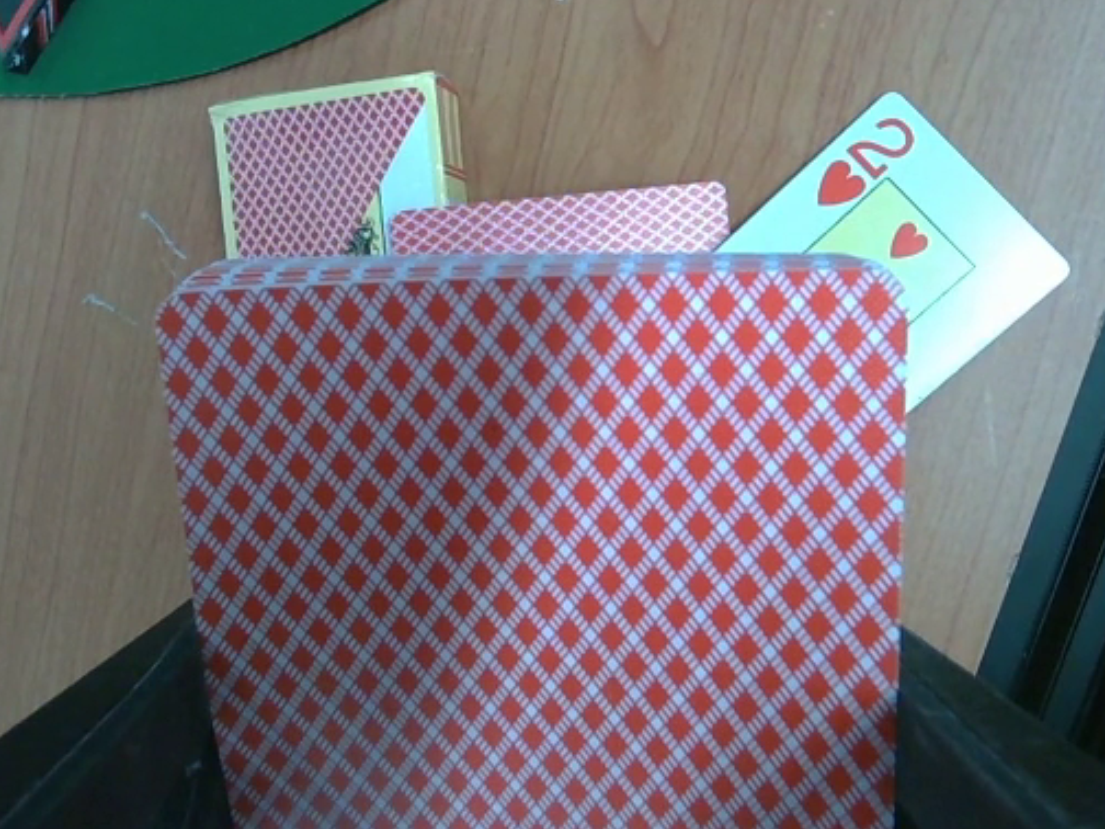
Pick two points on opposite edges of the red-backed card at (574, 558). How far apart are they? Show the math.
Physical size ≈ 6.0 cm
Edges: (192, 560), (898, 557)
Size in the image = √((898 − 192)² + (560 − 557)²) = 706 px
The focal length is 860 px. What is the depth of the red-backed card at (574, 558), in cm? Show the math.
Distance from the camera = focal length × physical size / size in the image = 860 × 6.0 / 706 = 7.3 cm
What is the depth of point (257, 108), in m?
0.229
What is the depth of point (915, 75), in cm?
21.4
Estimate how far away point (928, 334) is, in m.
0.216
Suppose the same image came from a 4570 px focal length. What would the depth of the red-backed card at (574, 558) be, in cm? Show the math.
Distance from the camera = focal length × physical size / size in the image = 4570 × 6.0 / 706 = 38.8 cm
